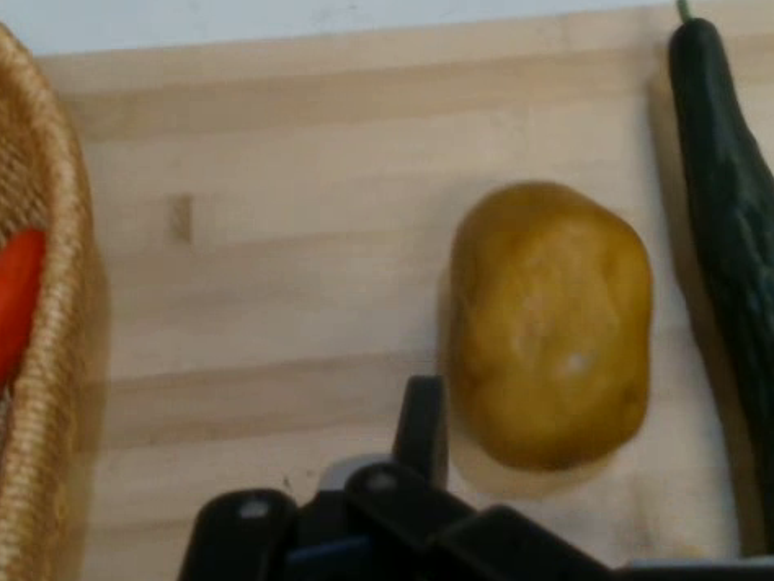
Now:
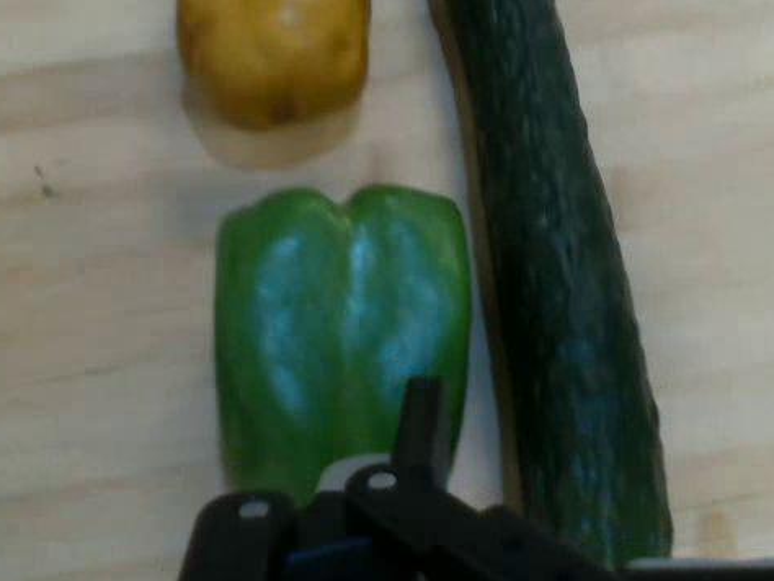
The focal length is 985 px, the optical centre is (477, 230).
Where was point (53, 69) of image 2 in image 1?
[304, 365]
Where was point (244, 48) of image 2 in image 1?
[531, 401]
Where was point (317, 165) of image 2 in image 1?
[574, 496]
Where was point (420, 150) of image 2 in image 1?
[686, 492]
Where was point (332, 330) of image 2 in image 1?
out of view
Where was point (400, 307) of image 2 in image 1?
out of view
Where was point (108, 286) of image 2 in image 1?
out of view
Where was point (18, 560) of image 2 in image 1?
out of view
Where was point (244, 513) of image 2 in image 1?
on the gripper
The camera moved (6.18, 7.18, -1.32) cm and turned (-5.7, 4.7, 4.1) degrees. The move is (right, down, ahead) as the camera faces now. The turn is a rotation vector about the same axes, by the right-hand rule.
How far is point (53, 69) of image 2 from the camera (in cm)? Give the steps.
Match in image 1: (304, 365)
Lens distortion: small
With the camera's turn undone = (304, 365) rotated by (5.7, -4.7, -4.1) degrees = (228, 283)
Disparity in y = 283 - 69 = 214 px
Pixels from centre = 283 - 230 = 53 px
Depth = (focal length * move down - pixels from centre * move ahead) / disparity = (985 * 7.18 - 53 * (-1.32)) / 214 = (7072.3 - (-69.96)) / 214 = 7142.26 / 214 = 33.4 cm
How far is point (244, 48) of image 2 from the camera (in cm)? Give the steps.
Match in image 1: (531, 401)
Lens distortion: small
With the camera's turn undone = (531, 401) rotated by (5.7, -4.7, -4.1) degrees = (458, 300)
Disparity in y = 300 - 48 = 252 px
Pixels from centre = 300 - 230 = 70 px
Depth = (focal length * move down - pixels from centre * move ahead) / disparity = (985 * 7.18 - 70 * (-1.32)) / 252 = (7072.3 - (-92.4)) / 252 = 7164.7 / 252 = 28.4 cm
